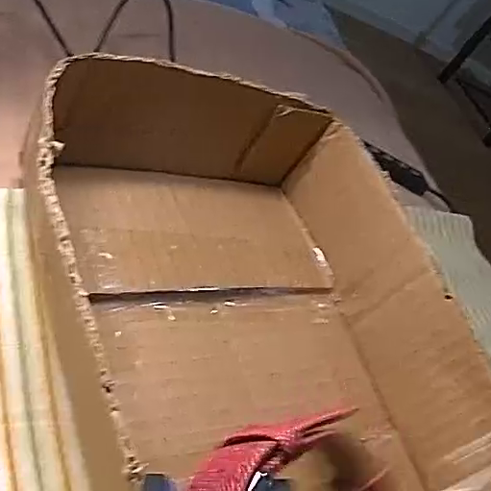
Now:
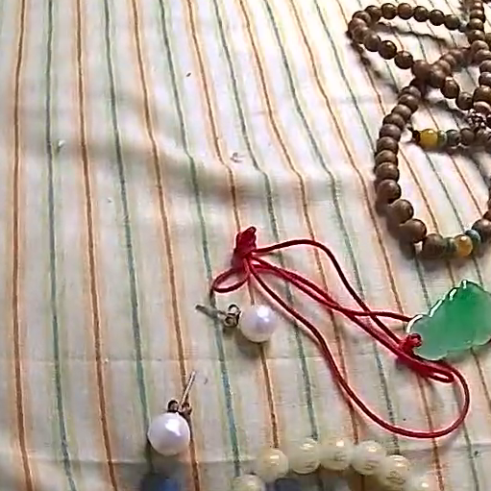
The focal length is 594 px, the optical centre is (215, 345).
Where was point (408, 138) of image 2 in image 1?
out of view
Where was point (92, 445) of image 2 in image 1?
out of view
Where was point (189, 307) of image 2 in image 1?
out of view
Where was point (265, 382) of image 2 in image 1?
out of view
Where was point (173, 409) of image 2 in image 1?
out of view
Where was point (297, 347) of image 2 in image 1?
out of view
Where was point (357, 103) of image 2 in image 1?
out of view
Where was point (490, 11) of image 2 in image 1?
out of view
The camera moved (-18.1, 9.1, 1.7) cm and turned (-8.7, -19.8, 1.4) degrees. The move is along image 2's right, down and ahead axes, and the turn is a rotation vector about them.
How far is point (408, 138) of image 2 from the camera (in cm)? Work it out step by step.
In image 1: out of view, so can't triangulate
Estimated depth: about 16.9 cm
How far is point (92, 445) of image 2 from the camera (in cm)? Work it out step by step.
In image 1: out of view, so can't triangulate
Estimated depth: about 12.0 cm
